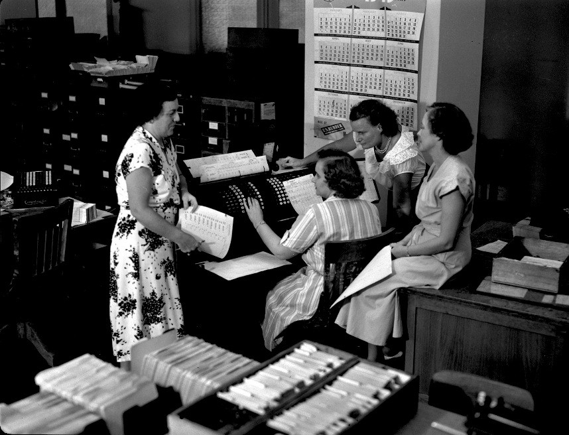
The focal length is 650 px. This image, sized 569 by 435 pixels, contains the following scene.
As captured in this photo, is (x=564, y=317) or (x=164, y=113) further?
(x=164, y=113)

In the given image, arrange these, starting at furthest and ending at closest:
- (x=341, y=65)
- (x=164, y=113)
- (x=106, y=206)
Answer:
1. (x=106, y=206)
2. (x=341, y=65)
3. (x=164, y=113)

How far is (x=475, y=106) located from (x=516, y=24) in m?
0.63

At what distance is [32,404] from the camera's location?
64.1 inches

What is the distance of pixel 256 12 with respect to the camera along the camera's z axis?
6.04 metres

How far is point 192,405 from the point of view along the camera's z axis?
1646 mm

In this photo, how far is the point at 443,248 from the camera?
9.52 feet

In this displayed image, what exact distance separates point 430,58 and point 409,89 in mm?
258

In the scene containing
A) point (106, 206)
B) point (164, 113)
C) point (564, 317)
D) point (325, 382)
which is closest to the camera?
point (325, 382)

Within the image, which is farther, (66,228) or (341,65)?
(341,65)

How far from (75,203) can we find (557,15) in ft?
11.3

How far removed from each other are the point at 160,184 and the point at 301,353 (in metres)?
1.43

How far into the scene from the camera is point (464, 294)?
284cm

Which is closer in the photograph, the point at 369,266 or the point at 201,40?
the point at 369,266

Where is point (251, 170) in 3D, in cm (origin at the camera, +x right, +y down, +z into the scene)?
(-19, -27, 370)

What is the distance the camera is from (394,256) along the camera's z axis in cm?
306

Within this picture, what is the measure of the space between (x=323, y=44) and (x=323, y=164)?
2.42m

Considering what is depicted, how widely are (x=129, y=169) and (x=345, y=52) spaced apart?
265cm

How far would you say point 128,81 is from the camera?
5988 millimetres

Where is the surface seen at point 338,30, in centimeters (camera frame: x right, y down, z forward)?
(42, -146, 511)

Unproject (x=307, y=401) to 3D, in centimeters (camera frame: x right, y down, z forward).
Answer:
(6, 47, 167)

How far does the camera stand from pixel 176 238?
306 cm

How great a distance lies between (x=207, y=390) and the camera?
172 centimetres
